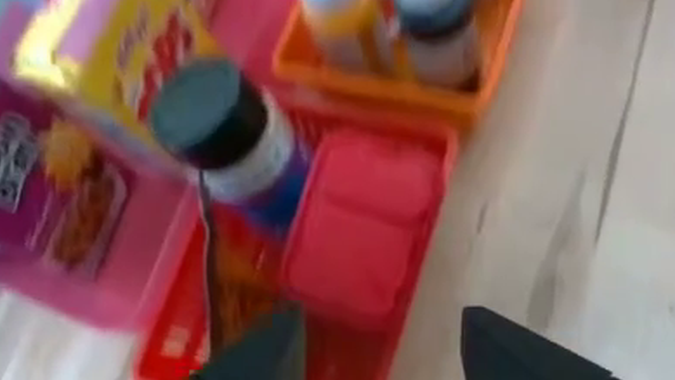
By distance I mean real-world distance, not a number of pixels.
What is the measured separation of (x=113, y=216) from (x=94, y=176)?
1.20 inches

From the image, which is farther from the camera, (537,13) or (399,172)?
(537,13)

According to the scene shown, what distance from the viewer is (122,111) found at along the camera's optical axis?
0.26m

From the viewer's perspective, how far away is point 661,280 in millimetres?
257

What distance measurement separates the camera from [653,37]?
30.2 cm

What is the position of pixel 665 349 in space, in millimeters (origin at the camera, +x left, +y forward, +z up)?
(-147, 247, -72)

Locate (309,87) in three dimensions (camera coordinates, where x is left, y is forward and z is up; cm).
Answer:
(1.4, 28.8, 5.1)

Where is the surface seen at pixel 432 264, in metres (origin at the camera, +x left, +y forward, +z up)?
(-0.049, 0.290, -0.039)

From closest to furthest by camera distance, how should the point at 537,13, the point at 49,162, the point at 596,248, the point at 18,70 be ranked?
the point at 18,70 → the point at 596,248 → the point at 49,162 → the point at 537,13

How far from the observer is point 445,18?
248 mm

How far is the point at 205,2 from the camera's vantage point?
0.38 m

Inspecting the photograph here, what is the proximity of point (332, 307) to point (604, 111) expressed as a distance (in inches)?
7.40

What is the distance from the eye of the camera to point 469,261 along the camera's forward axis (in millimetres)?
286

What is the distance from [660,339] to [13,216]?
31.7 cm

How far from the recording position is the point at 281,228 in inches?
10.55

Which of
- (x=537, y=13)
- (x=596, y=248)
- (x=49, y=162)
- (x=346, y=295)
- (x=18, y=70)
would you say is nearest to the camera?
(x=346, y=295)

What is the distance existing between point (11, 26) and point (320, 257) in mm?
298

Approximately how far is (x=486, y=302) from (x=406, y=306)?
0.283 ft

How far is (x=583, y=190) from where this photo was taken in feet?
0.93

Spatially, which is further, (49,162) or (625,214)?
(49,162)

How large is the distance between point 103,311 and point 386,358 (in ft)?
0.61

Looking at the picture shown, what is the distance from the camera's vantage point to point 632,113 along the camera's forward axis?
0.953 ft
